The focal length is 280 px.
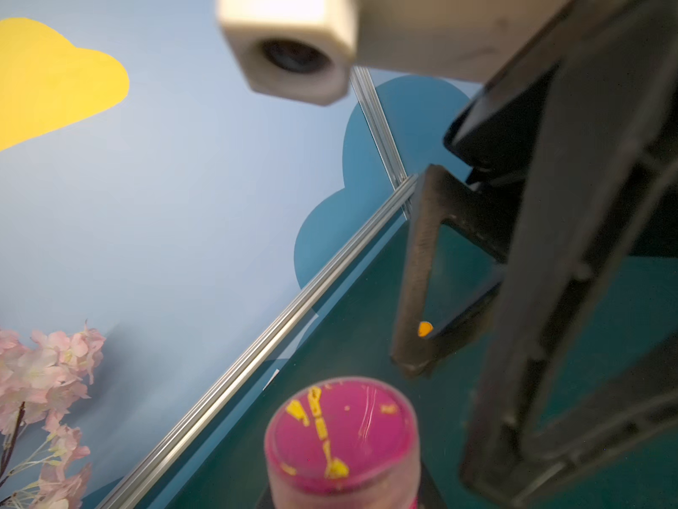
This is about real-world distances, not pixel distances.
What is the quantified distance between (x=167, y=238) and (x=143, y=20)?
0.937 feet

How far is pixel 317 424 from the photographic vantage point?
67 millimetres

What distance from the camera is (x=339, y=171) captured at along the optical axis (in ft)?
2.165

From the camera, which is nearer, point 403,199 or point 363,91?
point 363,91

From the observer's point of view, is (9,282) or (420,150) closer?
(9,282)

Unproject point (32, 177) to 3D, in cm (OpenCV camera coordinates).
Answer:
(-37.4, -8.8, 36.5)

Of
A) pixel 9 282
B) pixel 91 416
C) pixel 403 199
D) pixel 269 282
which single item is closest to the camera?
pixel 9 282

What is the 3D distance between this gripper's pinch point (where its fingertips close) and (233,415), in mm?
495

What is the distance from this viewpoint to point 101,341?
34.6 cm

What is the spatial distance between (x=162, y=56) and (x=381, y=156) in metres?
0.471

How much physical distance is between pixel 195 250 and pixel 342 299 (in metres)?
0.307

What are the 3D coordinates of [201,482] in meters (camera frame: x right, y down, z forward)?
(-0.213, 0.330, 0.420)

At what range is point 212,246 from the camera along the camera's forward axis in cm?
49.6

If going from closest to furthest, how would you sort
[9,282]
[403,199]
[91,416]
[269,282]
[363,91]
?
[9,282] → [91,416] → [269,282] → [363,91] → [403,199]

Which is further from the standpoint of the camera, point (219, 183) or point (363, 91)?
point (363, 91)

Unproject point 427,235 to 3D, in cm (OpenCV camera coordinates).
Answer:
(3.4, -0.6, 11.0)

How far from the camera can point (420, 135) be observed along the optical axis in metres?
0.680

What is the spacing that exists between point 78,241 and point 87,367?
0.176m

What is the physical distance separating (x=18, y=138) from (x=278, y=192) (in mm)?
337

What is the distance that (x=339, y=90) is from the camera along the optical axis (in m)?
0.083

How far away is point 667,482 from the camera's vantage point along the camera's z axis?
0.672ft

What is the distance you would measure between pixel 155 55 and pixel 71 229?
0.853 feet

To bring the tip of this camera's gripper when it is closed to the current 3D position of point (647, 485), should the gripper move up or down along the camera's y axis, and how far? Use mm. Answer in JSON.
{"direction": "down", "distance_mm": 115}

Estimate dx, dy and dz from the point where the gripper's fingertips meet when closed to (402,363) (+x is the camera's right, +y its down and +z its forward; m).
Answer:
(0.022, -0.018, 0.016)

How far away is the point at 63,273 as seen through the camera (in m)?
0.380

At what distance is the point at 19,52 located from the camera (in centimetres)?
36.0

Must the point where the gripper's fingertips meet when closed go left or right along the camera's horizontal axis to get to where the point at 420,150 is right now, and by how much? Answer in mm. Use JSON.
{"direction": "right", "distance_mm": 195}
